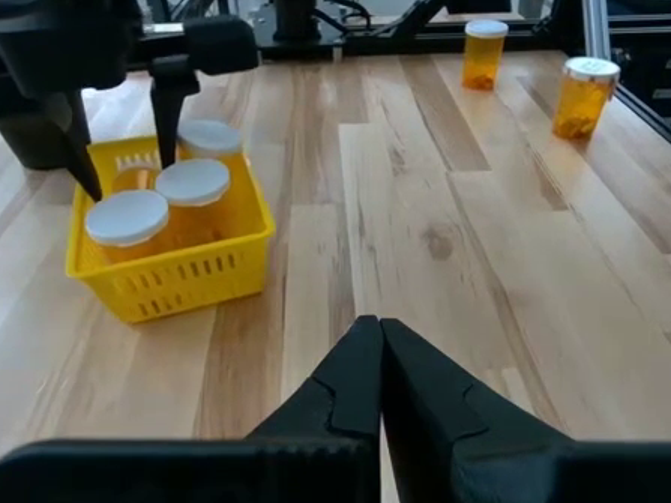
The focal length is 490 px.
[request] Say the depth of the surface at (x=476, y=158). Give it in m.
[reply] approximately 0.447 m
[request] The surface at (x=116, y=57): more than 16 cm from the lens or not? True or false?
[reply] true
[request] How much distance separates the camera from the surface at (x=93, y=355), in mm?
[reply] approximately 284 mm
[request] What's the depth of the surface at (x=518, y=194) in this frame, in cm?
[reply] approximately 40.0 cm
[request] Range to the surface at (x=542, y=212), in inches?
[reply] approximately 15.0 in
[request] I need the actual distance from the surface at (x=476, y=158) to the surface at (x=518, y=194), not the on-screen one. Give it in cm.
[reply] approximately 6.4 cm
